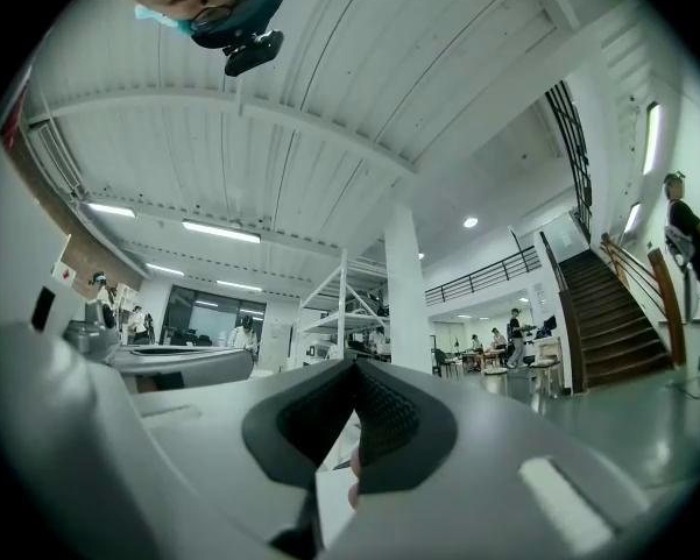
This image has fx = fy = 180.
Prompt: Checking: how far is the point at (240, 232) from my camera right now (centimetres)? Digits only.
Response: 229.4

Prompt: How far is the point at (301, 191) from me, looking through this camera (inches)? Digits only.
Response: 83.1

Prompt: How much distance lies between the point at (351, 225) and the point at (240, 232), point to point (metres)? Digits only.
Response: 1.676

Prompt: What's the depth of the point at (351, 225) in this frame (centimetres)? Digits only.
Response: 272.9

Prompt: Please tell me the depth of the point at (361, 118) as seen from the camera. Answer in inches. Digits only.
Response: 49.0

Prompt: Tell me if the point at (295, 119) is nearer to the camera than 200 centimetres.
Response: yes

